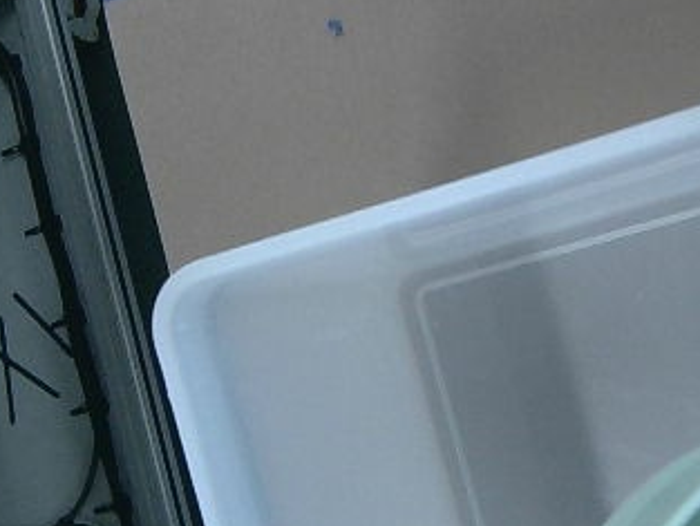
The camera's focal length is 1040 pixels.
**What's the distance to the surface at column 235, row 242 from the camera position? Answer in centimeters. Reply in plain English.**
Along the camera's viewing axis, the surface at column 235, row 242 is 33.4 centimeters out.

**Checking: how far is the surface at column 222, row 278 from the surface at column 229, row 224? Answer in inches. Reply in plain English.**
Measured in 3D, the distance from the surface at column 222, row 278 to the surface at column 229, row 224 is 4.5 inches.

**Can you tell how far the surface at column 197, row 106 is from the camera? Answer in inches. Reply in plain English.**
Looking through the camera, the surface at column 197, row 106 is about 13.2 inches away.

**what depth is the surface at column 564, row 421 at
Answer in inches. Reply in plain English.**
From the lens, the surface at column 564, row 421 is about 11.4 inches away.

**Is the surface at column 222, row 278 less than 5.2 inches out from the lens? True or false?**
false

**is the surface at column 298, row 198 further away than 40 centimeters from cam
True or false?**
false

